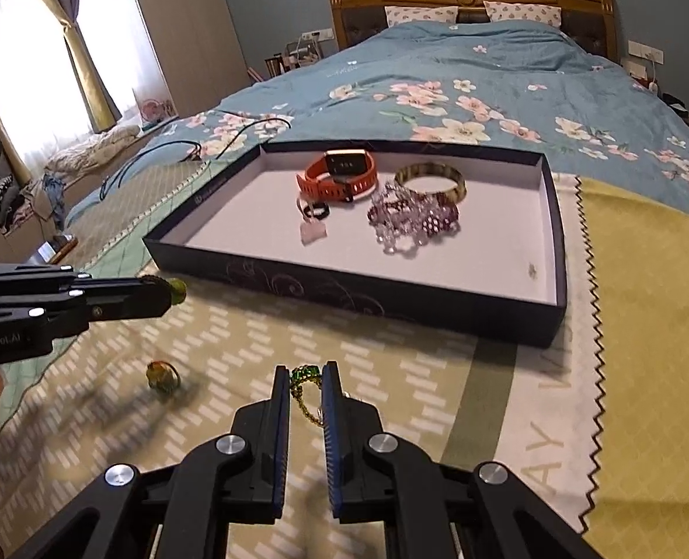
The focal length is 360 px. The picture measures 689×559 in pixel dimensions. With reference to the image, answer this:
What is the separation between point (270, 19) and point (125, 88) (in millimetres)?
1244

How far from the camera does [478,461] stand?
133 mm

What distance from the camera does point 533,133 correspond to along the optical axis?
580mm

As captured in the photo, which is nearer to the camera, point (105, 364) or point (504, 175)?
point (105, 364)

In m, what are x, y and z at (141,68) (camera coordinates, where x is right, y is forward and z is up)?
(-1.433, 1.988, 1.582)

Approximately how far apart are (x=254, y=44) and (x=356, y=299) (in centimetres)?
305.4

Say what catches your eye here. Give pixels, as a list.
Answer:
- gold chain ring [304,391]

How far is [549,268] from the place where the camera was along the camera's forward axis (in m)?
0.205

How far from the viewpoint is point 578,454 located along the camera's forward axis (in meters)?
0.122

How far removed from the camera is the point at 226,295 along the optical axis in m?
0.241

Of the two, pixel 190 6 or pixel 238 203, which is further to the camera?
pixel 190 6

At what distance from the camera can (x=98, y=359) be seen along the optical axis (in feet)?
0.682

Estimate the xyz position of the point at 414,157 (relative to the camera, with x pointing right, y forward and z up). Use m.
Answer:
(0.068, 0.321, 0.114)

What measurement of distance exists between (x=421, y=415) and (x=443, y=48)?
59.62 inches

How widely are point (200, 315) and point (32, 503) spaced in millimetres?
179

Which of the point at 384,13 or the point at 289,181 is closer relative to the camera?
the point at 289,181

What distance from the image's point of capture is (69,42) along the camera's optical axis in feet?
4.918

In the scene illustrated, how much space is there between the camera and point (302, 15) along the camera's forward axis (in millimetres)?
2111
